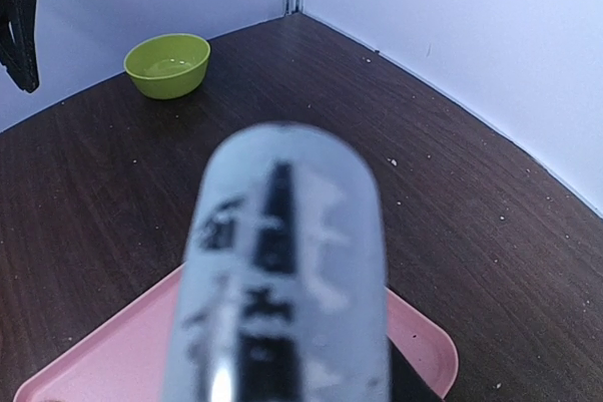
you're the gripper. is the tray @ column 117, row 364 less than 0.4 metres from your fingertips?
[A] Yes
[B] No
[A]
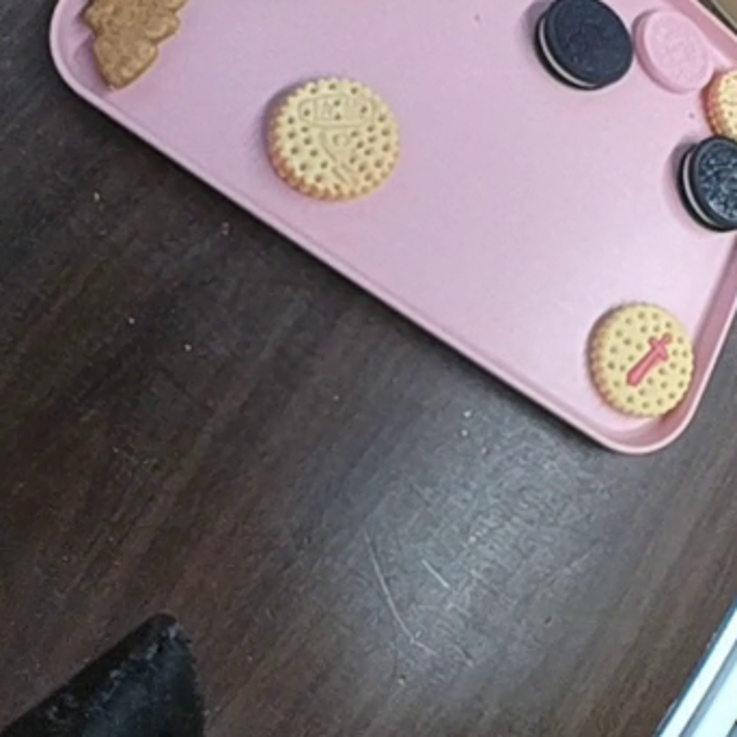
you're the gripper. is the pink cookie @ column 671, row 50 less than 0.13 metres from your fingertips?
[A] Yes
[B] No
[B]
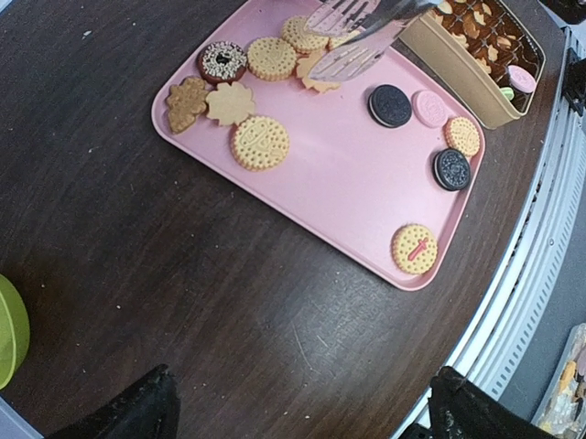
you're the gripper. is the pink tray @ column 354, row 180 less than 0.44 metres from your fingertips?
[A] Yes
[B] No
[A]
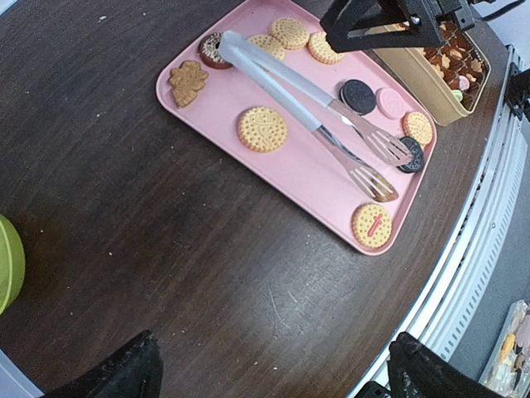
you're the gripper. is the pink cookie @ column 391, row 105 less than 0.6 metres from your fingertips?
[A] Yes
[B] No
[A]
